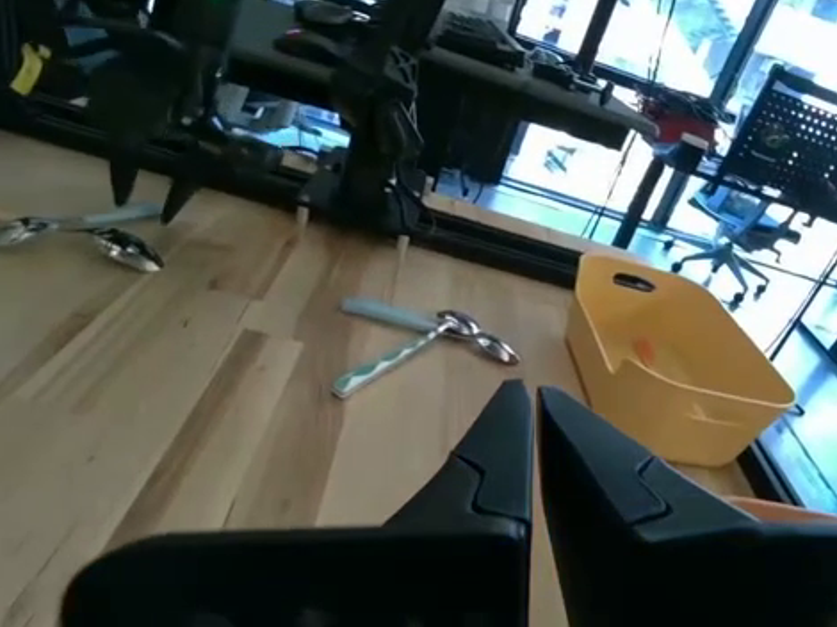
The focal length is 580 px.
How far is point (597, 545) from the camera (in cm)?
6.8
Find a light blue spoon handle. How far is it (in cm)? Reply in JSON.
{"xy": [364, 307], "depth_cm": 49.1}
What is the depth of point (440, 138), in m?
1.019
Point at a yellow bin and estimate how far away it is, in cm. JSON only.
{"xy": [665, 392], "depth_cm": 40.2}
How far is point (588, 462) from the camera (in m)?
0.073
